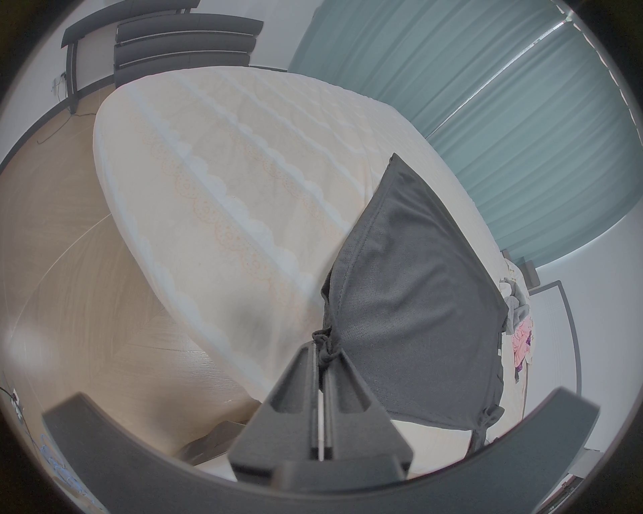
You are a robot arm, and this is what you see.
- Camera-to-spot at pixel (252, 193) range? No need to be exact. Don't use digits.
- Fourteen centimetres.
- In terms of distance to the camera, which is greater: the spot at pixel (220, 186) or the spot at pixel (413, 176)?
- The spot at pixel (413, 176).
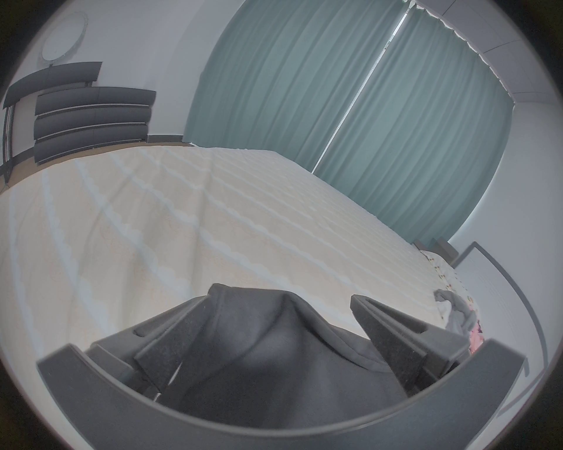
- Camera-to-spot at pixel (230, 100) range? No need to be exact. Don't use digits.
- One hundred thirty centimetres.
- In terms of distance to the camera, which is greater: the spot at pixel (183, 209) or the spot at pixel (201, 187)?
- The spot at pixel (201, 187).
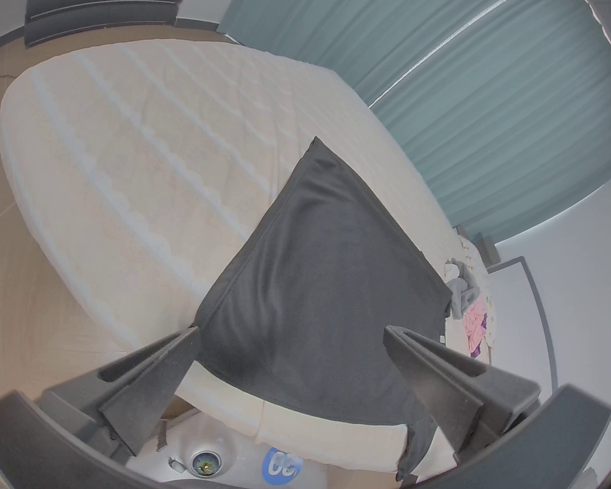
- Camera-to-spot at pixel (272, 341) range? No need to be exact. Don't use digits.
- Eighteen centimetres.
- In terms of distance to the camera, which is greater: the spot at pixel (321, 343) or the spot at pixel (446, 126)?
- The spot at pixel (446, 126).
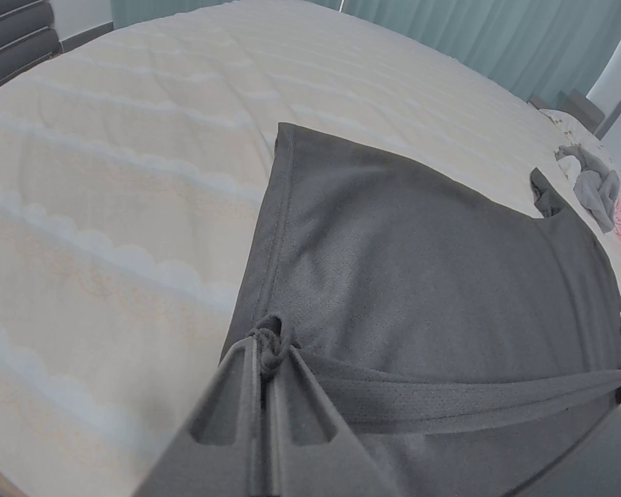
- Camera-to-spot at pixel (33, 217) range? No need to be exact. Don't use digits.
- Eleven centimetres.
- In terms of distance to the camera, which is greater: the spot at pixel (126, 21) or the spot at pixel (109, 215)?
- The spot at pixel (126, 21).
